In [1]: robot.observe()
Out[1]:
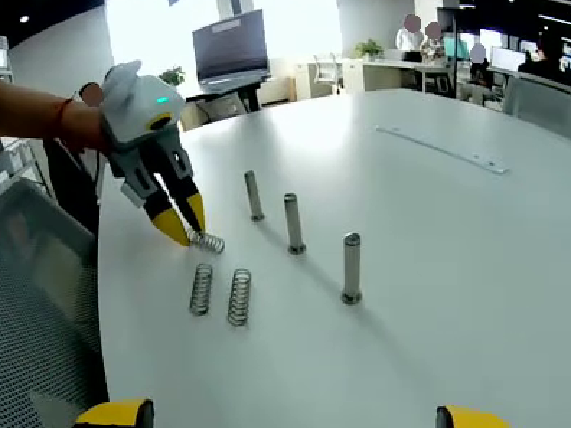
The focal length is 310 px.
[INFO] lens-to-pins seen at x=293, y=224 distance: 273 mm.
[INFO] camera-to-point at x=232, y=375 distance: 182 mm.
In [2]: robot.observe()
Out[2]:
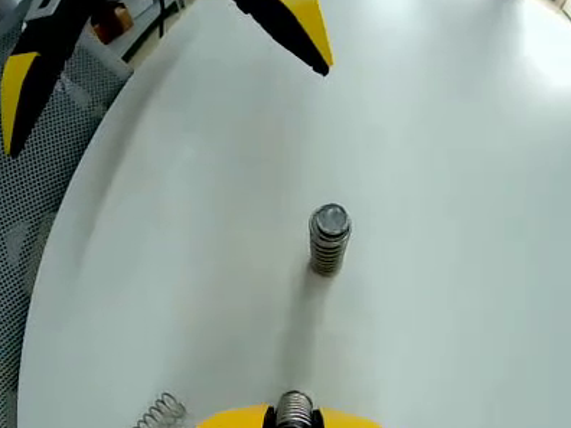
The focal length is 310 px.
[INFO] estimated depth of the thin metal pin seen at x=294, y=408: 97 mm.
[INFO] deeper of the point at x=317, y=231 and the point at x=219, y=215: The point at x=219, y=215.
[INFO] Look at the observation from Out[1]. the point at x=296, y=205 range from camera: 263 mm.
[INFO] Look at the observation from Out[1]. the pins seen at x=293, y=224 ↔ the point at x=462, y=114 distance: 774 mm.
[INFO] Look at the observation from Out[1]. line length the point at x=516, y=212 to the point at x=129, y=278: 467 mm.
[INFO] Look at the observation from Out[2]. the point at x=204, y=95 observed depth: 218 mm.
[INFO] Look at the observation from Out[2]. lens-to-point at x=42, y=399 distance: 132 mm.
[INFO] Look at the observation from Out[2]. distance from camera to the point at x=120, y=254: 170 mm.
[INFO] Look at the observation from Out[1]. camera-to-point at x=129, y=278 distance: 286 mm.
